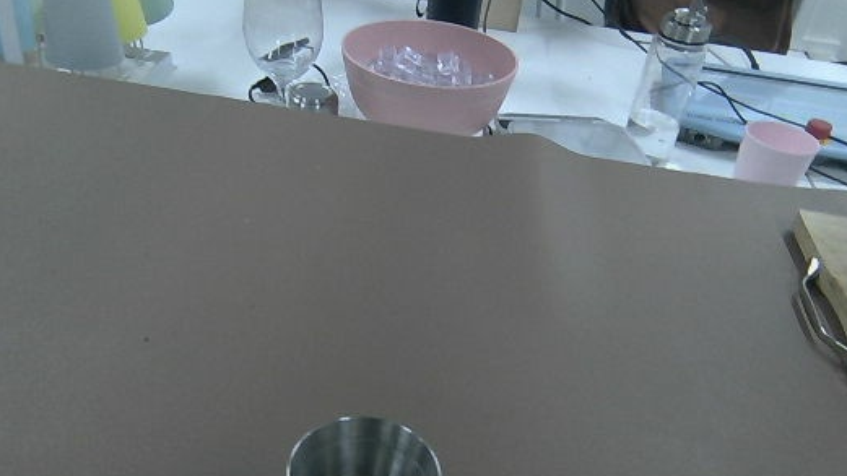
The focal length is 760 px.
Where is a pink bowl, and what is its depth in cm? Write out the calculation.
Position in the image: (441, 109)
Edge pixels: (343, 60), (508, 88)
Apparent span = √((508 - 343)² + (88 - 60)²) = 167 px
True span ≈ 17.5 cm
Distance from the camera = focal length × true span / apparent span = 760 × 17.5 / 167 = 79.6 cm
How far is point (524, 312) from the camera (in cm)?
48.6
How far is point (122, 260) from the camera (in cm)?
48.5
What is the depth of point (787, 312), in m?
0.51
